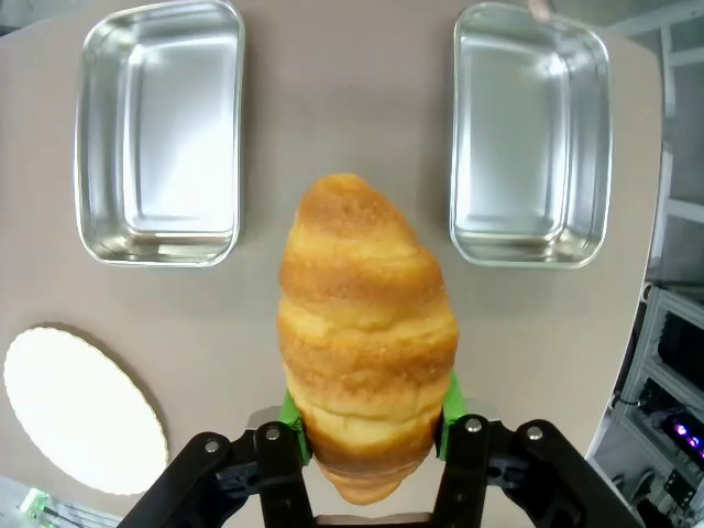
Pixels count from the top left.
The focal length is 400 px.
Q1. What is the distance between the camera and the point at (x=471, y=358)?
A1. Estimated at 34.0 centimeters.

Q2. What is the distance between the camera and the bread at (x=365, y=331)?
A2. Estimated at 10.1 centimeters.

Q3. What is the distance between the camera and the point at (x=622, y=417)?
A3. Estimated at 128.6 centimeters.

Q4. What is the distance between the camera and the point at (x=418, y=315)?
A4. Estimated at 10.5 centimeters.

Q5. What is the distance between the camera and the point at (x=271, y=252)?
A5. Estimated at 30.9 centimeters.

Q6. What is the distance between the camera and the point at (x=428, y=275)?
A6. Estimated at 10.6 centimeters.

